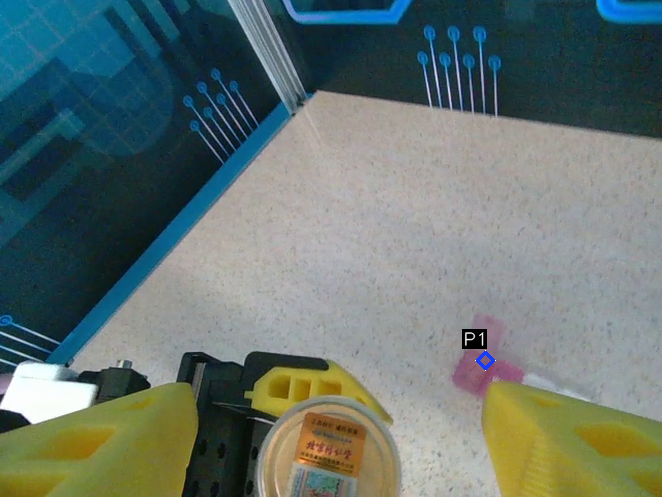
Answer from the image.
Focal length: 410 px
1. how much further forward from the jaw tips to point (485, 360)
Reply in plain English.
Approximately 0.236 m.
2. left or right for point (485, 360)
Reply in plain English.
For point (485, 360), it's right.
